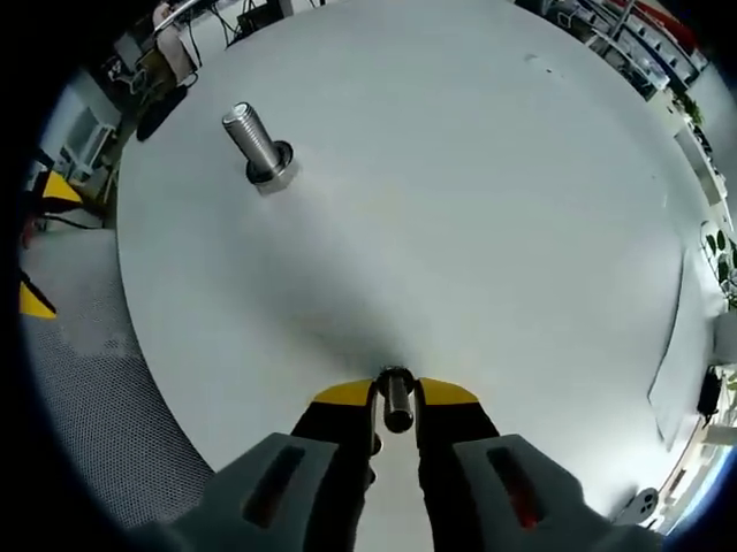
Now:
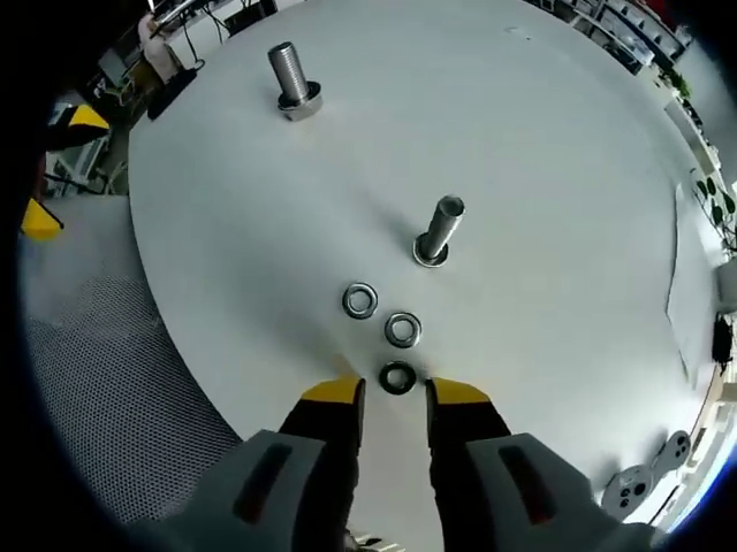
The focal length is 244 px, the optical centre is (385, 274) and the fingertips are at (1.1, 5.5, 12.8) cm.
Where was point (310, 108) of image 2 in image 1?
[282, 181]
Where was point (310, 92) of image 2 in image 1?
[281, 160]
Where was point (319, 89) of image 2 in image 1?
[292, 154]
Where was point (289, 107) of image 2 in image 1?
[258, 182]
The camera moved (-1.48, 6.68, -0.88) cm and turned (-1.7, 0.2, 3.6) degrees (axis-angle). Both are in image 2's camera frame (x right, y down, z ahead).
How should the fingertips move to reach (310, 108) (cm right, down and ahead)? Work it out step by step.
Same point in image 1: (282, 181)
Lens distortion: too large to triangulate
Depth by eye ≈ 15.0 cm
Right of the camera ≈ -5.8 cm
Down from the camera ≈ -12.9 cm
Offset = (right, down, depth) - fingertips = (-5.8, -12.9, 15.0) - (1.1, 5.5, 12.8) = (-6.9, -18.4, 2.2) cm
Is that point where the fingertips would close? no
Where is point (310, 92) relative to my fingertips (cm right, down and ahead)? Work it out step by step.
Same point in image 1: (281, 160)
Lens distortion: too large to triangulate
Depth by eye ≈ 14.2 cm
Right of the camera ≈ -5.8 cm
Down from the camera ≈ -14.0 cm
Offset = (right, down, depth) - fingertips = (-5.8, -14.0, 14.2) - (1.1, 5.5, 12.8) = (-6.9, -19.5, 1.4) cm
Is that point where the fingertips would close? no
